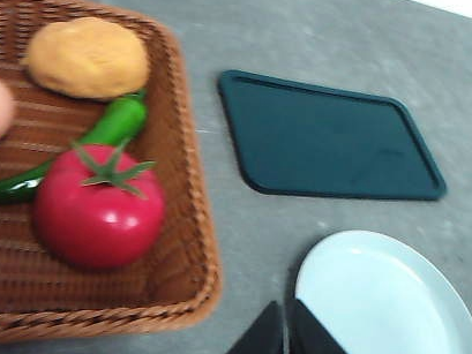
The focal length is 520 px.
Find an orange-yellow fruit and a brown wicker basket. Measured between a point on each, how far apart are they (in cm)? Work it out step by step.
Orange-yellow fruit: pixel (88, 58), depth ~ 40.5 cm
Brown wicker basket: pixel (190, 201), depth ~ 37.6 cm
Gap in the image plane ~ 13.8 cm
Depth gap = 40.5 - 37.6 = 2.9 cm
Straight-line distance = sqrt(gap in the image plane**2 + depth gap**2) = sqrt(13.8**2 + 2.9**2) = 14.1 cm
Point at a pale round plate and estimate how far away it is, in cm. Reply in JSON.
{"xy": [399, 328], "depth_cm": 46.9}
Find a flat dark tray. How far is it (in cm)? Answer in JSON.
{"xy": [329, 137], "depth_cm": 59.1}
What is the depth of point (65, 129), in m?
0.424
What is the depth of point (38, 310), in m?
0.335
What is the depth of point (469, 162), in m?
0.703
